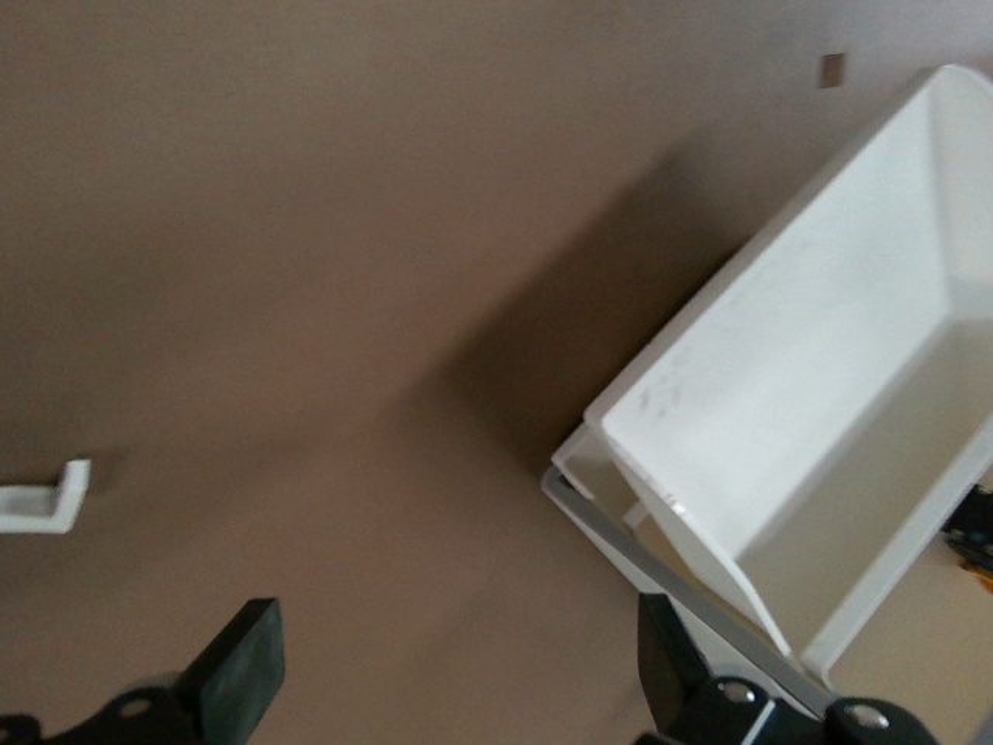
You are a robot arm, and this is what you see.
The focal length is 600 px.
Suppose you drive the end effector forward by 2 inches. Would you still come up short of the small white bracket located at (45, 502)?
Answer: Yes.
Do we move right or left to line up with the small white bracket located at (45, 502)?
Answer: left
